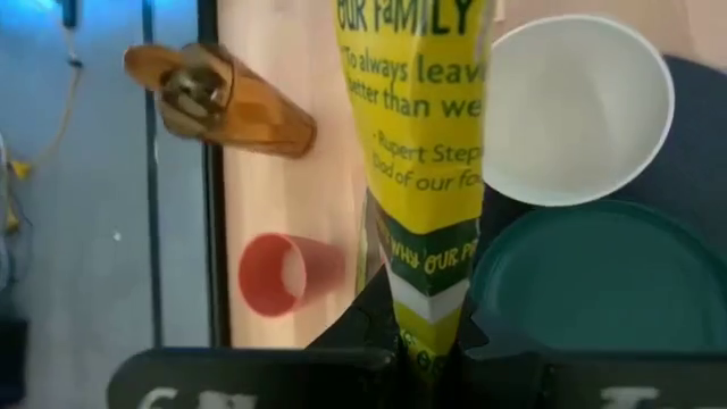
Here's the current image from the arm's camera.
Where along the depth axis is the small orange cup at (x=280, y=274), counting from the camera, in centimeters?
around 40.3 centimeters

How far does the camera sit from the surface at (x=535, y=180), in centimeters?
around 32.7 centimeters

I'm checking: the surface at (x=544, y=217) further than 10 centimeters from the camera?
yes

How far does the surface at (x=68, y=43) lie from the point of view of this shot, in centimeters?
around 221.3 centimeters

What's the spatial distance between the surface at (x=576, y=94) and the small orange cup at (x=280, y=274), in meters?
around 0.339 meters

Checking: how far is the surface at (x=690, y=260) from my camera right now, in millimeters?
around 281 millimeters

